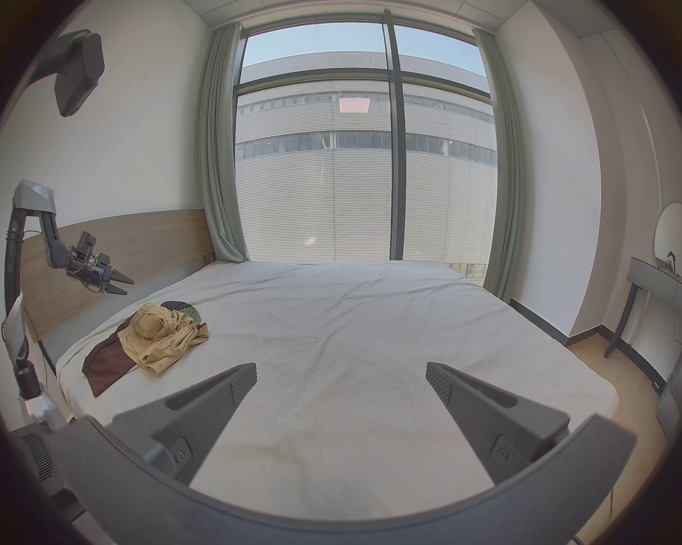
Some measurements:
### How far apart, point to point, are the spot at (466, 267) and the spot at (375, 229), in meters?
Approx. 0.92 m

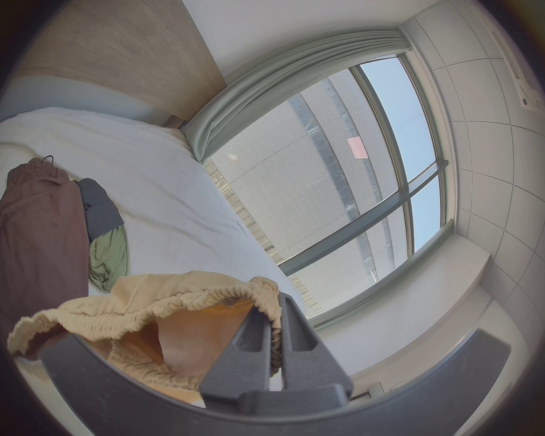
### How far apart, point to point, are the spot at (387, 203) and the spot at (272, 236), in meters?
Approx. 1.29 m

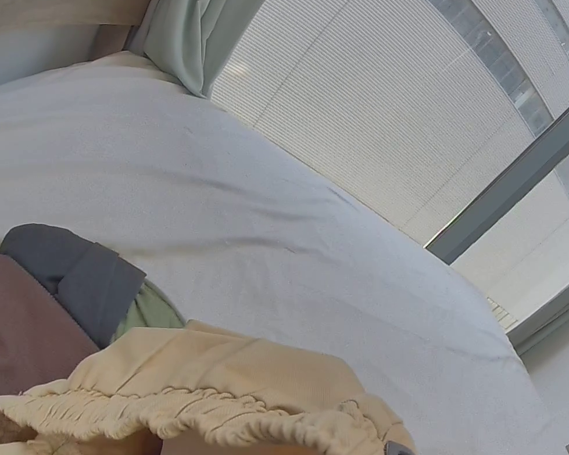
### How far apart, point to point, are the spot at (218, 115) and the spot at (354, 122), in meters?
Approx. 0.53 m

